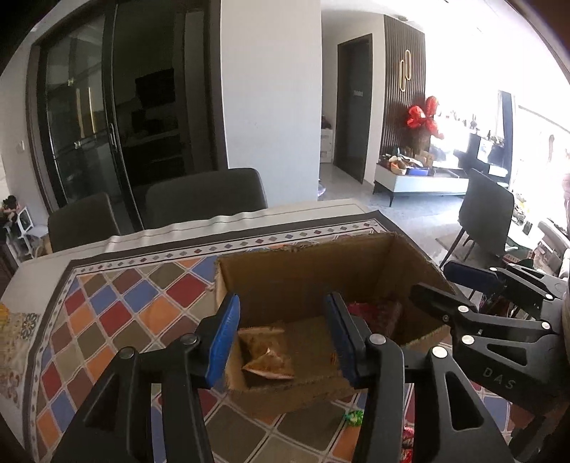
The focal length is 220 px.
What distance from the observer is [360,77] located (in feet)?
7.281

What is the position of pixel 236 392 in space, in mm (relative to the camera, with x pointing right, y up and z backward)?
(-31, -101, -119)

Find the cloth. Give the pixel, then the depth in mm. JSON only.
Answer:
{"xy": [118, 313], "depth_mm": 324}

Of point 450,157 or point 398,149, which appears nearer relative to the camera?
point 398,149

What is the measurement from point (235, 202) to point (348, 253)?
0.451m

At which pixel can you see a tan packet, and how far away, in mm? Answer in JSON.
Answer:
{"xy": [267, 352], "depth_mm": 235}

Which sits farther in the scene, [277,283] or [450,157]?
[450,157]

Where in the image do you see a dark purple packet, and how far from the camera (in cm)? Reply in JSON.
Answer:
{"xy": [385, 313], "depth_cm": 27.0}

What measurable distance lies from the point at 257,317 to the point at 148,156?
3276mm

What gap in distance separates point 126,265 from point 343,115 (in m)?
3.527

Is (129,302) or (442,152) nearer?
(129,302)

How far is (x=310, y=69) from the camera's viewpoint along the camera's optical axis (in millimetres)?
1004

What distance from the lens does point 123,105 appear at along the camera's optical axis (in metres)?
2.137

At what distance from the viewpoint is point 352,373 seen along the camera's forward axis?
0.066 meters

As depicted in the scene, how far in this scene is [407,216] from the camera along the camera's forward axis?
2084mm

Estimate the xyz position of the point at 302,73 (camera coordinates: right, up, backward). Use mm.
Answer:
(123, 1000, -1014)

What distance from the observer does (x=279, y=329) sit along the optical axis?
29.8 cm

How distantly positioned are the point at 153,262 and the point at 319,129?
4.067 ft

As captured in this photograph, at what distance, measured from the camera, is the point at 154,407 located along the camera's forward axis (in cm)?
19.9

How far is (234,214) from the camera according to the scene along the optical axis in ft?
2.064

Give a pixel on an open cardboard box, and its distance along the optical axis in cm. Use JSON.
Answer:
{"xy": [306, 270], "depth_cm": 26.7}
